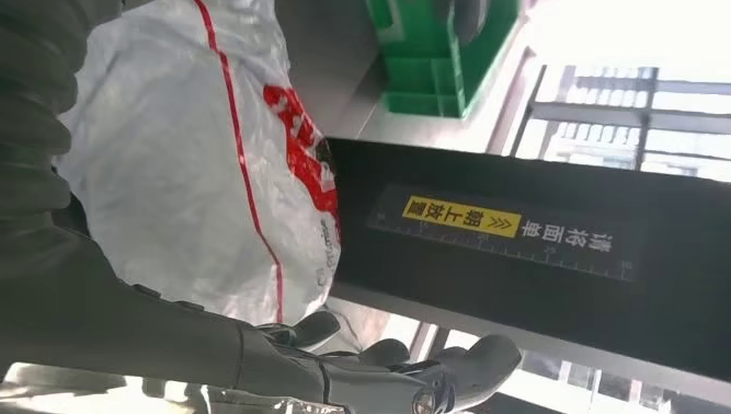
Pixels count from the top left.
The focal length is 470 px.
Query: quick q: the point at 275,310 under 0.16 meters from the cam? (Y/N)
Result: N
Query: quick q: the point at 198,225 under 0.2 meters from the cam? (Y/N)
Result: N
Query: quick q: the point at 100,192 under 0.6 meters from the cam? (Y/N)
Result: Y
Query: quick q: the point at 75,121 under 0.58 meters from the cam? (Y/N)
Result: Y
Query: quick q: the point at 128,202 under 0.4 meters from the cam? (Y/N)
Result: Y
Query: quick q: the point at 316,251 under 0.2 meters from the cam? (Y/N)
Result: N
